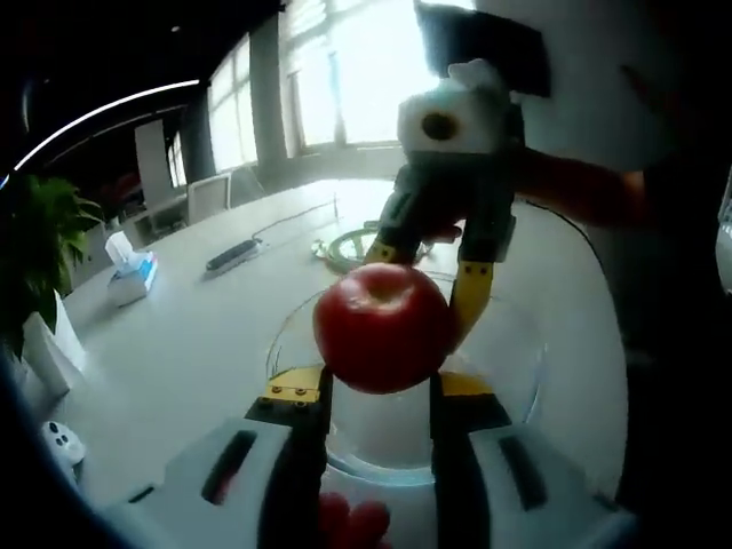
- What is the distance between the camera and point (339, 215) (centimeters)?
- 60.5 centimeters
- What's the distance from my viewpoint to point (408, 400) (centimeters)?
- 16.3 centimeters
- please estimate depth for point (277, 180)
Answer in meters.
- 2.266 meters
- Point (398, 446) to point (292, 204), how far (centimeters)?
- 79.6 centimeters
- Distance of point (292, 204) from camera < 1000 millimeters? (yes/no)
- yes
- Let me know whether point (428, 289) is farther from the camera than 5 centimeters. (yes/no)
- yes
